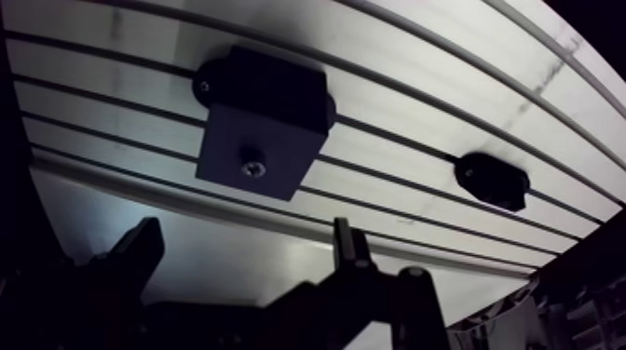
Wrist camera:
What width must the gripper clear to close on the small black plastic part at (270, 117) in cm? 7.4
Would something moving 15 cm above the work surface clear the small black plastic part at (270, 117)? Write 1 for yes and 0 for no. 1
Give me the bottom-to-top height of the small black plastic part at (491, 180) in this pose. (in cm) 3.9
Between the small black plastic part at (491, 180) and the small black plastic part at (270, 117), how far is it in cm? 23.4
